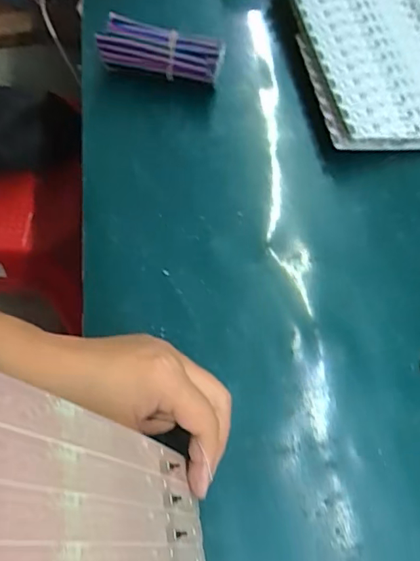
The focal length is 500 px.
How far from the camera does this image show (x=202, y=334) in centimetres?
36.1

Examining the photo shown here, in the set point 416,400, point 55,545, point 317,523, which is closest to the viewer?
point 55,545

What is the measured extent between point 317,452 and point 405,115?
0.992 ft

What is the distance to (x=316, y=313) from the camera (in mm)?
381

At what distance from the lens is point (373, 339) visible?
36.9 centimetres

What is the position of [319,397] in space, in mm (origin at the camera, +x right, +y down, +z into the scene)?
(76, 83, 341)

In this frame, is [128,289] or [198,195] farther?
[198,195]

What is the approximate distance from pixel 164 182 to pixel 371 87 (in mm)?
199

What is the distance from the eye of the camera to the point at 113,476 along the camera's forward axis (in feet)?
0.655

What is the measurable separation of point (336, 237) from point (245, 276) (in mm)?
86

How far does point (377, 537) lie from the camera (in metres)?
0.293

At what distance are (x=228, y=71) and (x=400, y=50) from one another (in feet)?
0.535

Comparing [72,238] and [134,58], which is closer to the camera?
[134,58]

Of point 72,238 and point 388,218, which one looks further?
point 72,238

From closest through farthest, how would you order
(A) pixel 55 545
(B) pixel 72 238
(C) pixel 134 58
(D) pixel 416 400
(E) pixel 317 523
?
(A) pixel 55 545
(E) pixel 317 523
(D) pixel 416 400
(C) pixel 134 58
(B) pixel 72 238

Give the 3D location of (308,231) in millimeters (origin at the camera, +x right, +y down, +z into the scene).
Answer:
(79, -35, 421)

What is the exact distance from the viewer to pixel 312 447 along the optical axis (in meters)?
0.322

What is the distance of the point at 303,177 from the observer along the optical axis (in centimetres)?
45.4

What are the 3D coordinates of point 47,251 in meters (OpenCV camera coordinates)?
(-0.215, -0.031, 0.687)

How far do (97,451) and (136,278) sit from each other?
0.668 ft

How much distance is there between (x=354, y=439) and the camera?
328 millimetres

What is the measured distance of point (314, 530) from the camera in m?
0.293

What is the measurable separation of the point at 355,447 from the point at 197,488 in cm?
11.4
